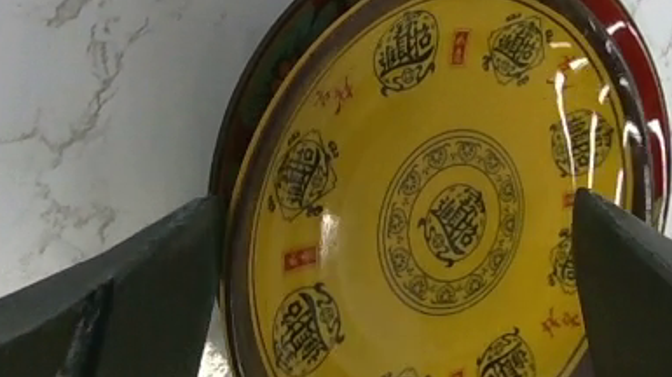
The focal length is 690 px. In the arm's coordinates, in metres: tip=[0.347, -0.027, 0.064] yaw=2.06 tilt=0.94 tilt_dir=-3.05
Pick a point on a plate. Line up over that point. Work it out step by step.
Plate: at (405, 335)
Going straight down, the gripper lands at: (340, 196)
Error right in the picture ≈ 0.023 m
Error up in the picture ≈ -0.043 m
Picture right, in the arm's axes = (cos(yaw), sin(yaw)) = (cos(2.06), sin(2.06)) = (-0.470, 0.883)
Picture up, in the arm's axes = (-sin(yaw), cos(yaw)) = (-0.883, -0.470)
Move = error right × picture right + error up × picture up = 0.023 × (-0.470, 0.883) + (-0.043) × (-0.883, -0.470) = (0.027, 0.041) m
Target = tip + move = (0.347, -0.027) + (0.027, 0.041) = (0.374, 0.014) m
Distance to move = √(0.027² + 0.041²) = 0.049 m
Lined up before moving (within 0.02 m)? 0.049 ≥ 0.02, so no
